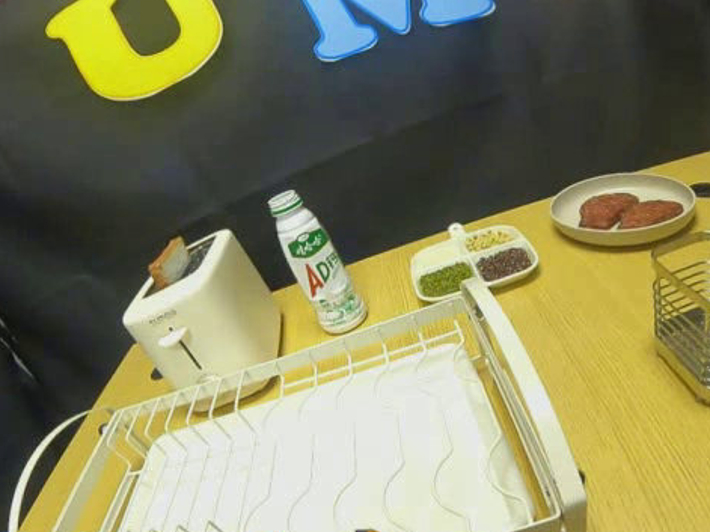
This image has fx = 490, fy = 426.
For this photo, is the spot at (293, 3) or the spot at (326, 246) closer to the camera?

the spot at (326, 246)

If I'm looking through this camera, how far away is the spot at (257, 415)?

46.0cm

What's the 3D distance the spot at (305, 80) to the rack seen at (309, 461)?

69.3cm

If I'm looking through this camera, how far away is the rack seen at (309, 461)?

36.4cm

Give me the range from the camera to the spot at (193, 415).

50.4cm

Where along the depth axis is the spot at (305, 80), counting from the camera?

79.0cm

